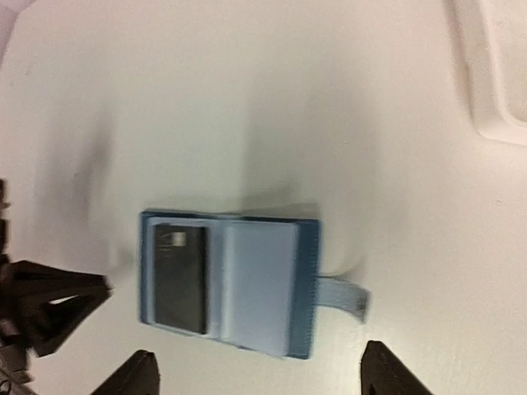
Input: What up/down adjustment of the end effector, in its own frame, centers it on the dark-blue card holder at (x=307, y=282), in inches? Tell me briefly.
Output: Move 1.9 in down.
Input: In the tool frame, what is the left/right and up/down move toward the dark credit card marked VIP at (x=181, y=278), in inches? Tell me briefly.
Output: You'd move 2.2 in to the left and 2.5 in down.
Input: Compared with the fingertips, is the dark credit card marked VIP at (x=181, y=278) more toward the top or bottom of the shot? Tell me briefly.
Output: The dark credit card marked VIP at (x=181, y=278) is closer to the top edge than the fingertips.
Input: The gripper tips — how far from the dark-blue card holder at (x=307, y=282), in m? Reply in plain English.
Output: Straight-line range from the fingertips to the dark-blue card holder at (x=307, y=282): 0.120 m.
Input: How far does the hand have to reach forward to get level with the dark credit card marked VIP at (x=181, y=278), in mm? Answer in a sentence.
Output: In the pointing direction, the distance still to close between the jaws and the dark credit card marked VIP at (x=181, y=278) is 126 mm.
